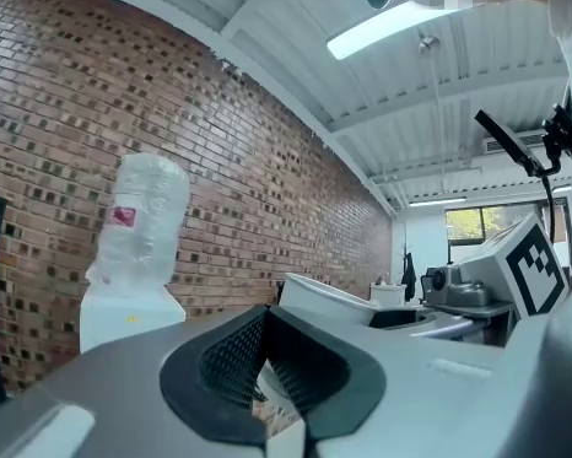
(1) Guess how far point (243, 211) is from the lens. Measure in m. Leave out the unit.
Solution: 1.160
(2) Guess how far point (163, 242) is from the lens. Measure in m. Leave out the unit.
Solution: 0.482
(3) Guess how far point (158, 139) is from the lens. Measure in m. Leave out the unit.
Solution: 0.750
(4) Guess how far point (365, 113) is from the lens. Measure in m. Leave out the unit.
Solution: 1.973
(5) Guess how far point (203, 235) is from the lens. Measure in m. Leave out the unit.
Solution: 0.943
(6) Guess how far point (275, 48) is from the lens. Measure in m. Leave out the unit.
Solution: 1.319
